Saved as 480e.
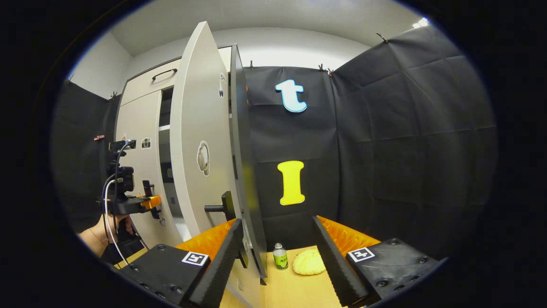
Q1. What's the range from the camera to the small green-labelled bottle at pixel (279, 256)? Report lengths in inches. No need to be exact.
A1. That's 14 inches.

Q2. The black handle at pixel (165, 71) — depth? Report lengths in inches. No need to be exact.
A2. 11 inches.

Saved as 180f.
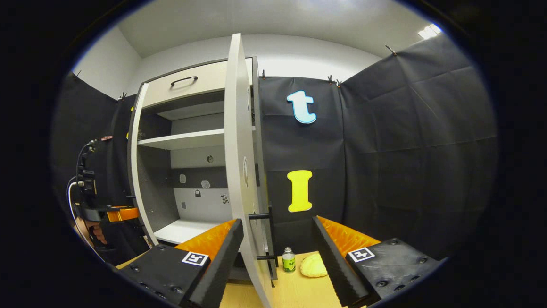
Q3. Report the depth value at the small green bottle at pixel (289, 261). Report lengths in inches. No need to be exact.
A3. It's roughly 14 inches from the lens.

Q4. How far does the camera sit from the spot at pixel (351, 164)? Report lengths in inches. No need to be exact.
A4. The depth is 33 inches.

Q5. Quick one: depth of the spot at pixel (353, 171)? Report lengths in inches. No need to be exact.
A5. It's roughly 32 inches from the lens.

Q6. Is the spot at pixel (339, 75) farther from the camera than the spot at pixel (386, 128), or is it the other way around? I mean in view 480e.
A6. It would be the spot at pixel (339, 75).

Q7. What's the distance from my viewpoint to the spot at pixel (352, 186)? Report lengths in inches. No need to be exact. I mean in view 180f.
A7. 32 inches from the camera.

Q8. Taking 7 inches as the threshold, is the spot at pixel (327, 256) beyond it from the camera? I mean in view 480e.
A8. No

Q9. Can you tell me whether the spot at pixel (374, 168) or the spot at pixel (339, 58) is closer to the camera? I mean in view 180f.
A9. Looks like the spot at pixel (374, 168).

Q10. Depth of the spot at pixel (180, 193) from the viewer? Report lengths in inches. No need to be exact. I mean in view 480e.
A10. Roughly 4 inches from the viewpoint.

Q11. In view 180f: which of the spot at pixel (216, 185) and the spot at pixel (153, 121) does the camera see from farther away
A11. It's the spot at pixel (216, 185).

